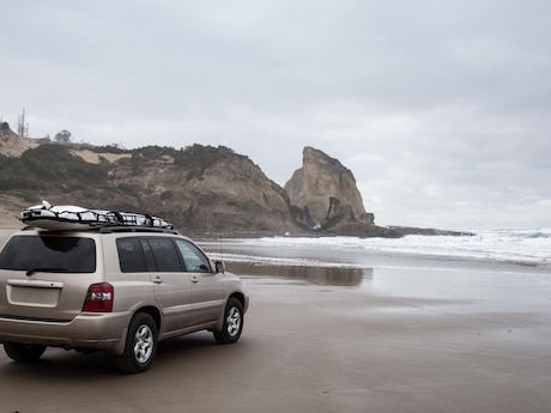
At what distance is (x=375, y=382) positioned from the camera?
6.70 metres

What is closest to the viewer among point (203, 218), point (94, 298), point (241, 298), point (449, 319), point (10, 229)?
point (94, 298)

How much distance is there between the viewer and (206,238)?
56966 millimetres

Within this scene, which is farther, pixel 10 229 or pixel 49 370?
pixel 10 229

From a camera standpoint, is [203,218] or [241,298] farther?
[203,218]

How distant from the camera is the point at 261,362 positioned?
772 centimetres

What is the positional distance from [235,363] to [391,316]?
16.6 ft

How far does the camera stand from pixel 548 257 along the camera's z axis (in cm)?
3192

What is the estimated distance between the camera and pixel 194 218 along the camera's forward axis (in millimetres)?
76007

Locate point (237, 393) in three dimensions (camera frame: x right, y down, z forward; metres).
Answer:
(-0.39, 1.95, 6.20)

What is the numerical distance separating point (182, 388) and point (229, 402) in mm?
735

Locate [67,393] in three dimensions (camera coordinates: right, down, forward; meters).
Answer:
(-2.14, 1.93, 6.07)

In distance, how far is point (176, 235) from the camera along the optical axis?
8.35m

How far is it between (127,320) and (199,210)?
233 feet

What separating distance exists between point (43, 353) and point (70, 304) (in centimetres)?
199

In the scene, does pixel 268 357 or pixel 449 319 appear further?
pixel 449 319

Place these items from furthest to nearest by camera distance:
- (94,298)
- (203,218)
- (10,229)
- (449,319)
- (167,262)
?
(203,218) → (10,229) → (449,319) → (167,262) → (94,298)

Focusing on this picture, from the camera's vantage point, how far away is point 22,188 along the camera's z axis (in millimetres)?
65945

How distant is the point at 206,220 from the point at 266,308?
64968 mm

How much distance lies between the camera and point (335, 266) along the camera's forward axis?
82.2 ft

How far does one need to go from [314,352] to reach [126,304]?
115 inches

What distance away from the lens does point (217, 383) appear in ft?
21.6

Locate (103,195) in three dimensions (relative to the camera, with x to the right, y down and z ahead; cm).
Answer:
(-2091, -130, 7218)
